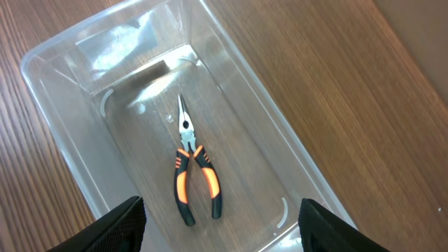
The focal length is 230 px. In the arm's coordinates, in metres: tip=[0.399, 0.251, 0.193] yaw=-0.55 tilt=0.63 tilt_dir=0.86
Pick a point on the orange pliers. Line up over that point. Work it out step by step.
Orange pliers: pixel (185, 125)
Spot straight below the gripper: (203, 182)
Offset right in the picture ≈ -0.025 m
Offset up in the picture ≈ 0.073 m
Picture right, in the arm's axes = (cos(yaw), sin(yaw)) = (cos(-0.55), sin(-0.55)) = (0.853, -0.523)
Picture up, in the arm's axes = (-sin(yaw), cos(yaw)) = (0.523, 0.853)
Move = offset right × picture right + offset up × picture up = -0.025 × (0.853, -0.523) + 0.073 × (0.523, 0.853) = (0.017, 0.075) m
New position = tip + move = (0.399, 0.251) + (0.017, 0.075) = (0.416, 0.326) m
Length of the move = √(0.017² + 0.075²) = 0.077 m
Lined up to begin with (within 0.02 m)? 0.077 ≥ 0.02, so no
